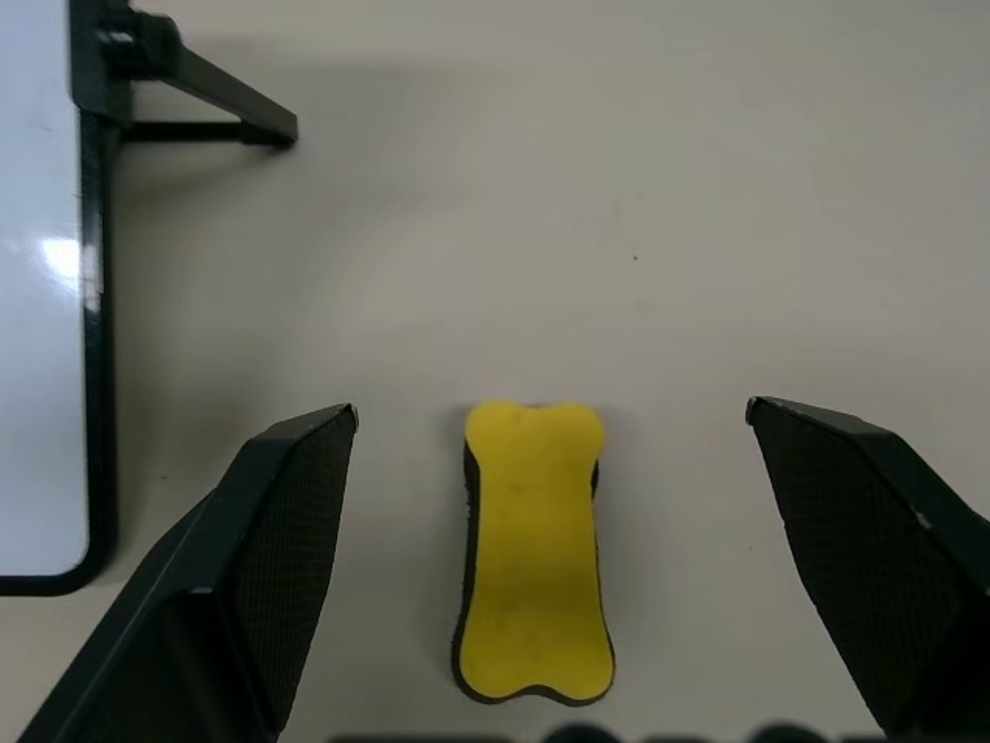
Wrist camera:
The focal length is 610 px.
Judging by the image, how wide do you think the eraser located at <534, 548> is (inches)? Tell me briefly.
1.2 in
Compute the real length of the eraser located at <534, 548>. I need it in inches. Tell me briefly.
Maybe 2.5 in.
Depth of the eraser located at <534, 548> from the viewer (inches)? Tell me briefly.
Roughly 5.5 in.
